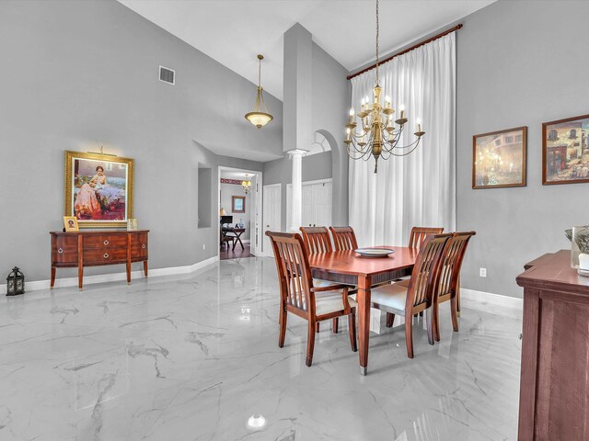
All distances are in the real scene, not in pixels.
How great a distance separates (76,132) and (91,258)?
1850 mm

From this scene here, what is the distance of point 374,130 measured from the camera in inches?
115

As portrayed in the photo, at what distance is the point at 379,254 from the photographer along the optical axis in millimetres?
2586

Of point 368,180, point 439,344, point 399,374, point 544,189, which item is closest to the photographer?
point 399,374

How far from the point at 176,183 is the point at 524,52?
5327 millimetres

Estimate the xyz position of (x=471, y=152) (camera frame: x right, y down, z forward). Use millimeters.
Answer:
(2356, -899, 3885)

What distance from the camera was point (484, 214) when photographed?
377cm

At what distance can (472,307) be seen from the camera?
11.4 feet

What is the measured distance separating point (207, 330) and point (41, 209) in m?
3.17

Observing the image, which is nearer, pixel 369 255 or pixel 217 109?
pixel 369 255

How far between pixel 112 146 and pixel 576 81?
604 centimetres

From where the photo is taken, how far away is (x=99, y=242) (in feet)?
13.7

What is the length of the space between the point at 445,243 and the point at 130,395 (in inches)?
92.6

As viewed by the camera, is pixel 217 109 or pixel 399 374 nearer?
pixel 399 374

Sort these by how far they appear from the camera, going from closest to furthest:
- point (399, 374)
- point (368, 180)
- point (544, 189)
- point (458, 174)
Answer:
point (399, 374), point (544, 189), point (458, 174), point (368, 180)

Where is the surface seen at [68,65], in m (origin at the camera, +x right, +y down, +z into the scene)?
(-3.20, -2.20, 4.14)

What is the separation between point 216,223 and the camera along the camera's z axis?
682 cm

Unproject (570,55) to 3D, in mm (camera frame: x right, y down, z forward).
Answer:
(2967, -1778, 3145)

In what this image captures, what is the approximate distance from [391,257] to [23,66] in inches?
203

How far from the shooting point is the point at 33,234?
3.96m

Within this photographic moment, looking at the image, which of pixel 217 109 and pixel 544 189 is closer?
pixel 544 189

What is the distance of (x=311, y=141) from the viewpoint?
472cm

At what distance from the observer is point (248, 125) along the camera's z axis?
6238 millimetres
